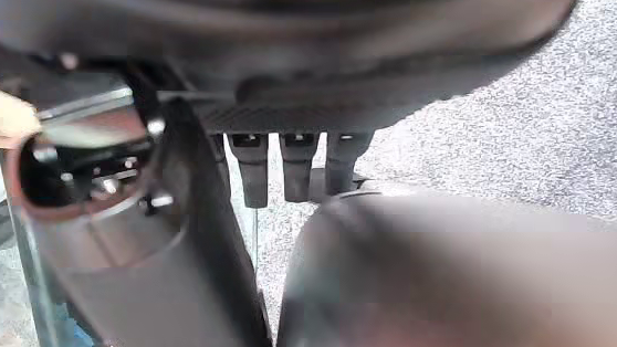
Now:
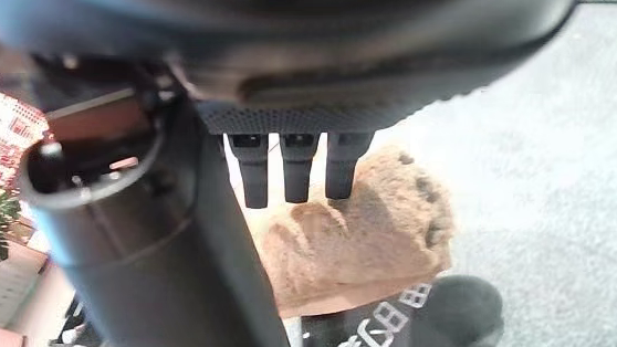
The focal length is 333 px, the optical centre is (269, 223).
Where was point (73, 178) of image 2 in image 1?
on the gripper
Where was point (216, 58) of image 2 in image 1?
on the gripper
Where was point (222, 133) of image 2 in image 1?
on the gripper
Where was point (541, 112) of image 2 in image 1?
hidden
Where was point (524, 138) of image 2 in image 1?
hidden
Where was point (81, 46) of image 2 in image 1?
on the gripper
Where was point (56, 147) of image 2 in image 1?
on the gripper
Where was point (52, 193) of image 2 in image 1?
on the gripper
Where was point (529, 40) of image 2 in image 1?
on the gripper
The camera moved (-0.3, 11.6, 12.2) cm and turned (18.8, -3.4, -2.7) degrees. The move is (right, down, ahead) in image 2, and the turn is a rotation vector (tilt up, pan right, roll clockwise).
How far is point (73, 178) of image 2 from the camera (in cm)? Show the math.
Same point in image 1: it moves with the camera, so can't triangulate
Depth by eye ≈ 6.2 cm
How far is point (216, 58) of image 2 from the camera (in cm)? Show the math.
Same point in image 1: it moves with the camera, so can't triangulate
Depth by eye ≈ 5.4 cm
